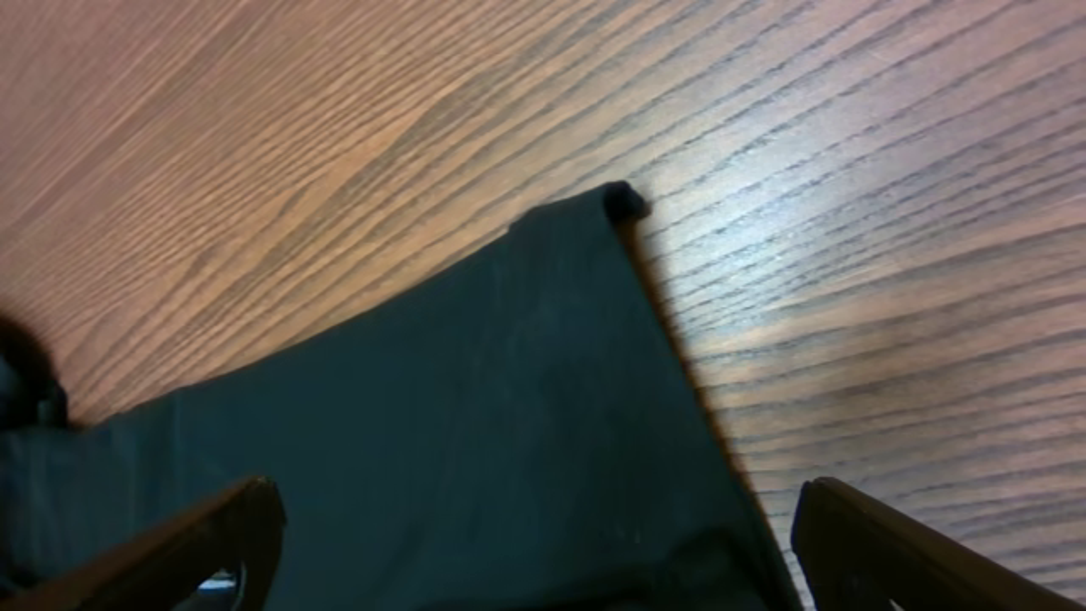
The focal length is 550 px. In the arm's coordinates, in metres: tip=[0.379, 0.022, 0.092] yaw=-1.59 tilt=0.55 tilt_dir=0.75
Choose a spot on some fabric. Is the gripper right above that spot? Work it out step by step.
Fabric: at (477, 433)
Where the gripper would land: (655, 395)
Error right in the picture ≈ -0.070 m
Error up in the picture ≈ -0.022 m
Picture right, in the arm's axes = (cos(yaw), sin(yaw)) = (cos(-1.59), sin(-1.59)) = (-0.019, -1.000)
Picture up, in the arm's axes = (-sin(yaw), cos(yaw)) = (1.000, -0.019)
Move = error right × picture right + error up × picture up = -0.070 × (-0.019, -1.000) + (-0.022) × (1.000, -0.019) = (-0.021, 0.070) m
Goal = tip + move = (0.379, 0.022) + (-0.021, 0.070) = (0.358, 0.092) m
Distance to move = √((-0.021)² + 0.070²) = 0.073 m
Lined up (within 0.02 m)? 0.073 ≥ 0.02, so no
